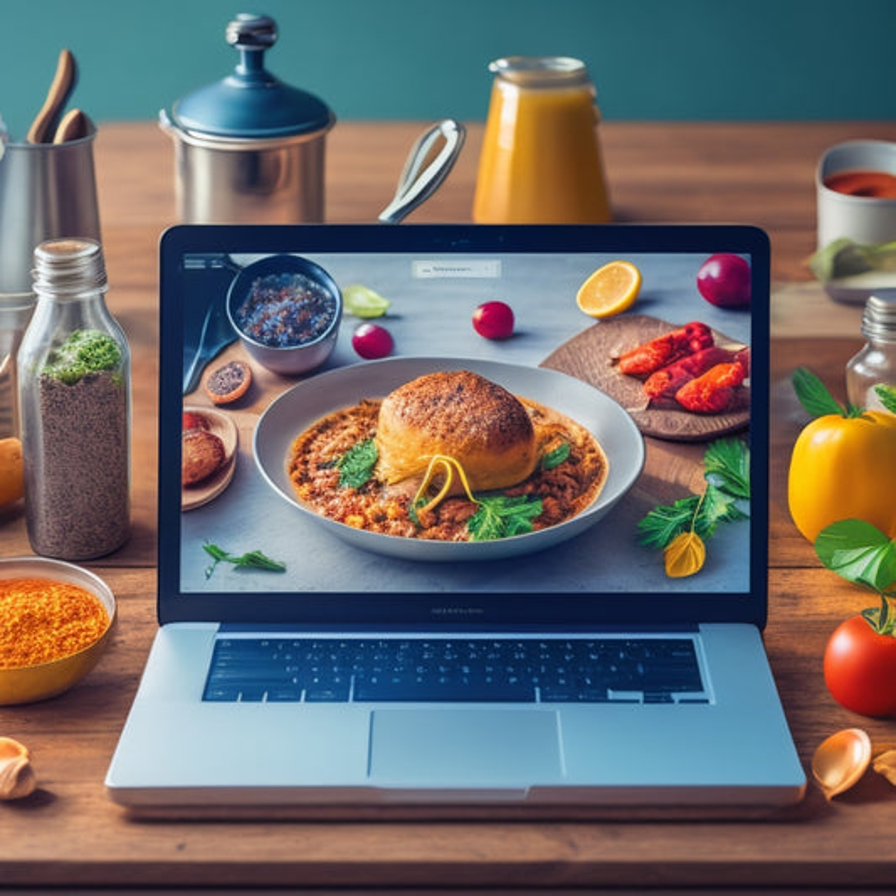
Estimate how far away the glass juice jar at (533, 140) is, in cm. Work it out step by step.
Edges: (541, 56), (541, 224)
Real span across the view ~ 20.1 cm
Apparent span = 224 - 56 = 168 px
Focal length ~ 1300 px
Depth = focal length * real span / apparent span = 1300 * 20.1 / 168 = 155.5 cm
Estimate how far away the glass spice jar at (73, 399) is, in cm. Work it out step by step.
Edges: (73, 240), (73, 561)
Real span across the view ~ 27.2 cm
Apparent span = 561 - 240 = 321 px
Depth = focal length * real span / apparent span = 1300 * 27.2 / 321 = 110.2 cm
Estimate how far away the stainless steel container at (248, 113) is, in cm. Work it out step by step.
Edges: (246, 13), (246, 223)
Real span across the view ~ 23.0 cm
Apparent span = 223 - 13 = 210 px
Depth = focal length * real span / apparent span = 1300 * 23.0 / 210 = 142.4 cm
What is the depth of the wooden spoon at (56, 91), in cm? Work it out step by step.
Edges: (73, 53), (35, 144)
Real span across the view ~ 10.6 cm
Apparent span = sqrt((73 - 35)**2 + (144 - 53)**2) = 99 px
Depth = focal length * real span / apparent span = 1300 * 10.6 / 99 = 139.2 cm
